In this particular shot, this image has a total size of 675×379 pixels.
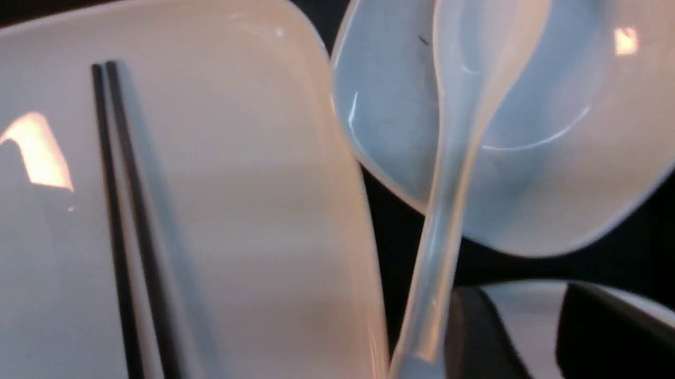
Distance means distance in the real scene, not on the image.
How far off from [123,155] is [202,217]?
4.8 cm

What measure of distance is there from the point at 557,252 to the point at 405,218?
2.61 inches

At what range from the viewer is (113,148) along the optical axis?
229 millimetres

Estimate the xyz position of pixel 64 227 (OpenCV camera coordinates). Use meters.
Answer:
(-0.144, 0.015, 0.245)

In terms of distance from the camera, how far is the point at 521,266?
0.693 feet

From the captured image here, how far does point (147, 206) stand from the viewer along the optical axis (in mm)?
234

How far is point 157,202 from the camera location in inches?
9.16

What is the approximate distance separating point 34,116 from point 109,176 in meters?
0.046

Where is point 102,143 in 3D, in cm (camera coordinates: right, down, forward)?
(-11.7, -2.6, 23.0)

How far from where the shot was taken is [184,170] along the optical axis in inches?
8.89

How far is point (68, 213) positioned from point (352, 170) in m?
0.148

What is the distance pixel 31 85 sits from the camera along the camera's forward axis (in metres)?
0.227

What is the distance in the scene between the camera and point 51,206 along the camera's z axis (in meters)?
0.243

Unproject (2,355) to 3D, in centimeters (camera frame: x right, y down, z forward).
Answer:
(-19.4, 8.9, 26.9)

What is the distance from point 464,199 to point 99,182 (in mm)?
175

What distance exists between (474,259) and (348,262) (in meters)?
0.057

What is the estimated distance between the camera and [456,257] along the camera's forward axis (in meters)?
0.215

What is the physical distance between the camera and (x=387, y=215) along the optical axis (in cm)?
21.7
